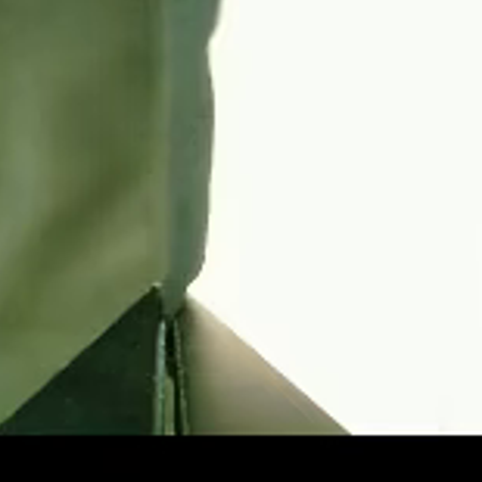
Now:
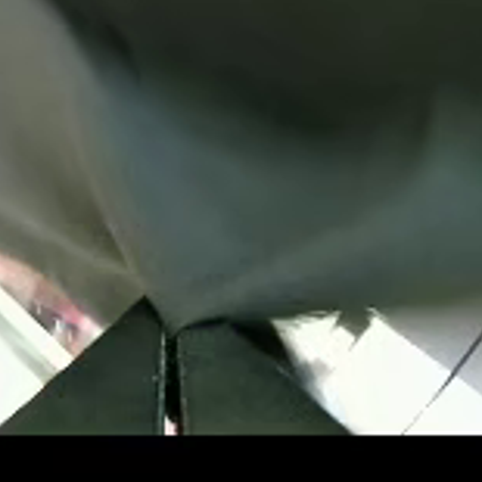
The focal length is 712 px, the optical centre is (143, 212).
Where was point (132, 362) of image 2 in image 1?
on the gripper
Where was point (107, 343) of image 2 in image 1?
on the gripper
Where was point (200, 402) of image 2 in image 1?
on the gripper
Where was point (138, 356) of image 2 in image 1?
on the gripper
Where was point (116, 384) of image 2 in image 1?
on the gripper
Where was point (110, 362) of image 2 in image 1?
on the gripper
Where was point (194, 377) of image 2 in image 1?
on the gripper
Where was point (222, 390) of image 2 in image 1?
on the gripper
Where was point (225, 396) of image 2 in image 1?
on the gripper
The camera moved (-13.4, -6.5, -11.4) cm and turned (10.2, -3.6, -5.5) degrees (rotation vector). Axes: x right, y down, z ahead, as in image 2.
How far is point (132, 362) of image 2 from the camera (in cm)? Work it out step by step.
Match in image 1: it moves with the camera, so can't triangulate
Depth by eye ≈ 12.3 cm
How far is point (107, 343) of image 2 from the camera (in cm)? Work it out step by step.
Match in image 1: it moves with the camera, so can't triangulate
Depth by eye ≈ 13.2 cm
